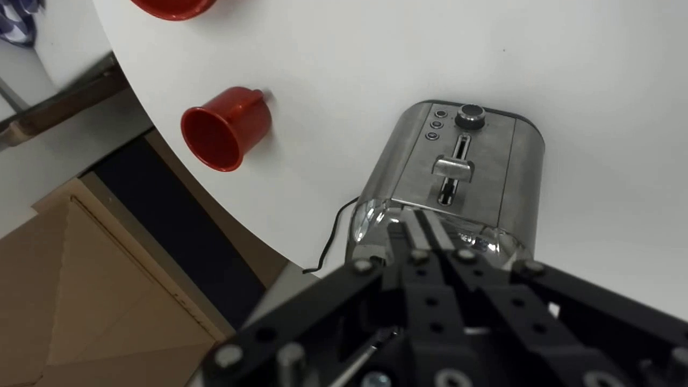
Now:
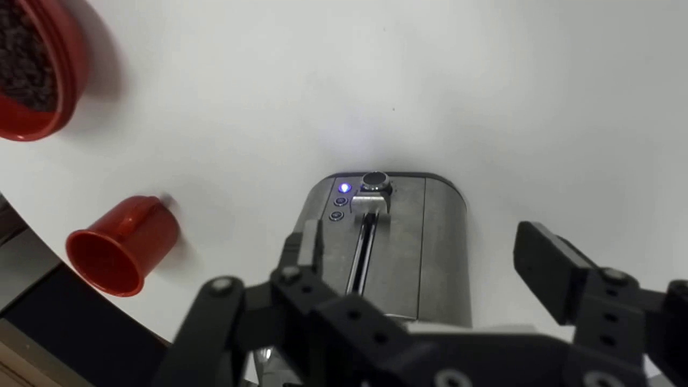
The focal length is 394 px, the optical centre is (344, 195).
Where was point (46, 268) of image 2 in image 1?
[117, 137]
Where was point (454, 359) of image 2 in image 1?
on the gripper
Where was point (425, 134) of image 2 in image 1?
[526, 77]
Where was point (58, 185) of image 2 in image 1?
[172, 63]
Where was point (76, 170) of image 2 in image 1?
[191, 52]
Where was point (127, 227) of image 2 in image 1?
[236, 112]
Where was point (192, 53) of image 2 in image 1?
out of view
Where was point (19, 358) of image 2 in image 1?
[104, 208]
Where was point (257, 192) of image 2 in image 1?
[353, 103]
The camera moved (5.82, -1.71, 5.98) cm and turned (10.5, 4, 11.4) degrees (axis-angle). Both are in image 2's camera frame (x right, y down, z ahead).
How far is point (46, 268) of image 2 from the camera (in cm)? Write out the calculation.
Same point in image 1: (117, 137)
Lens distortion: small
Without the rotation = (117, 137) rotated by (-10.5, -4, -11.4) degrees = (79, 259)
Disparity in x = 79 - 46 = 33 px
Pixels from centre = 79 - 344 = -265 px
Depth = (focal length · move right - pixels from centre · move ahead) / disparity = (394 · 5.82 - (-265) · 5.98) / 33 = (2293.08 - (-1584.7)) / 33 = 3877.78 / 33 = 117.5 cm
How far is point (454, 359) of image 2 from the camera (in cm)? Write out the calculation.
Same point in image 1: it moves with the camera, so can't triangulate
Estimated depth ≈ 8.0 cm
